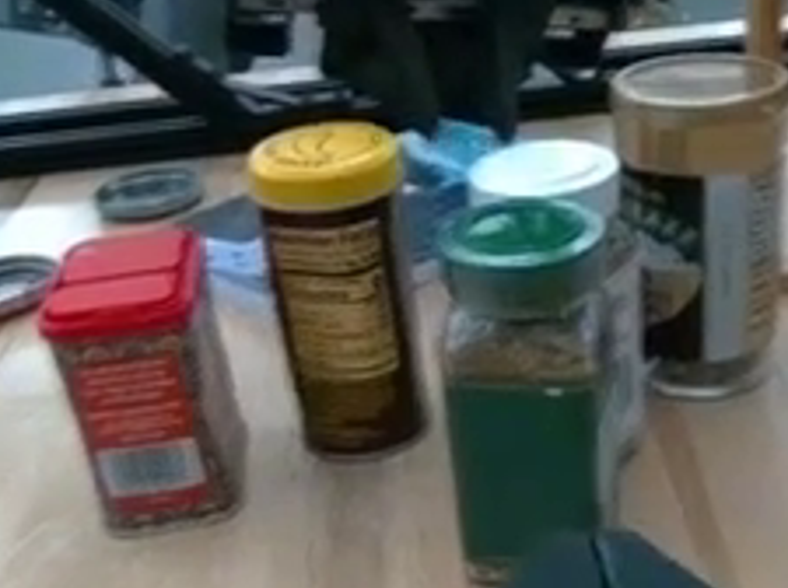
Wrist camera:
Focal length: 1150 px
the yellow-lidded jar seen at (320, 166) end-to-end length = 11.2 cm
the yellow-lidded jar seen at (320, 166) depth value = 35.0 cm
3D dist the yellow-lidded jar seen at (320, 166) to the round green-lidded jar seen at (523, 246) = 9.0 cm
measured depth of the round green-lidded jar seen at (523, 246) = 29.1 cm
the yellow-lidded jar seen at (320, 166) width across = 4.3 cm
